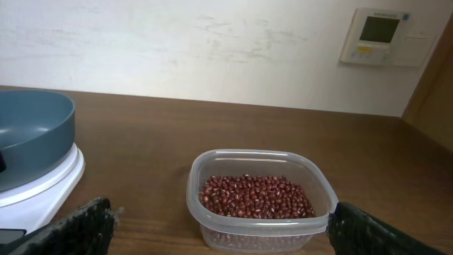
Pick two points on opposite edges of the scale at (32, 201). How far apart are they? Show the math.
True size ~ 4.8 cm
Opposite edges: (30, 182), (52, 217)
Size in pixels = sqrt((52 - 30)**2 + (217 - 182)**2) = 41 px
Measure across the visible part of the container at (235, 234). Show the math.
True size ~ 15.7 cm
Opposite edges: (187, 201), (337, 201)
Size in pixels = 337 - 187 = 150 px
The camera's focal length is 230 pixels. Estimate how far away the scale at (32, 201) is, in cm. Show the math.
Depth = focal length * true size / size in pixels = 230 * 4.8 / 41 = 26.9 cm
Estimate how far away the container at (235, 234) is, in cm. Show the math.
Depth = focal length * true size / size in pixels = 230 * 15.7 / 150 = 24.1 cm
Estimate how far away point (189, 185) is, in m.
0.249
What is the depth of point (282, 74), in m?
0.598
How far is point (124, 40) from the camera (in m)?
0.544
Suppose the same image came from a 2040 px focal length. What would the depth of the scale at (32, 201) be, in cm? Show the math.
Depth = focal length * true size / size in pixels = 2040 * 4.8 / 41 = 238.8 cm
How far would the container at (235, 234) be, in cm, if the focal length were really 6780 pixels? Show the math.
Depth = focal length * true size / size in pixels = 6780 * 15.7 / 150 = 709.6 cm
